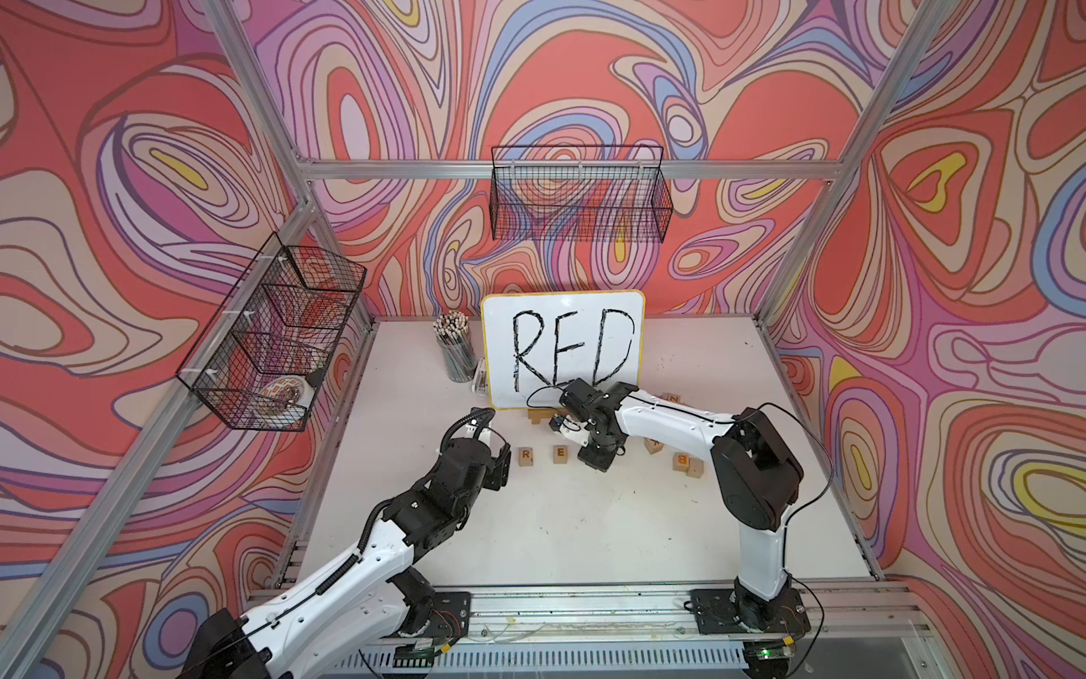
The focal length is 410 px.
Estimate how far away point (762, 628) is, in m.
0.667
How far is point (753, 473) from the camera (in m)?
0.502
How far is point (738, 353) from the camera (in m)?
1.139
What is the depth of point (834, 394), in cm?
96.7
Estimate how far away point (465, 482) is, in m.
0.599
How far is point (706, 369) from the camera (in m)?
1.105
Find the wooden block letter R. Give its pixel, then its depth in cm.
(526, 456), 91.8 cm
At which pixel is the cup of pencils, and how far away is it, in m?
(452, 330), 0.947 m
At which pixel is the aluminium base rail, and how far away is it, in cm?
(437, 630), 72.9 cm
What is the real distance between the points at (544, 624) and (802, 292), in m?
0.997
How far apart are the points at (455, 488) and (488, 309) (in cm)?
40.6
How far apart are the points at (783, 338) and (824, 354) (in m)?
0.185
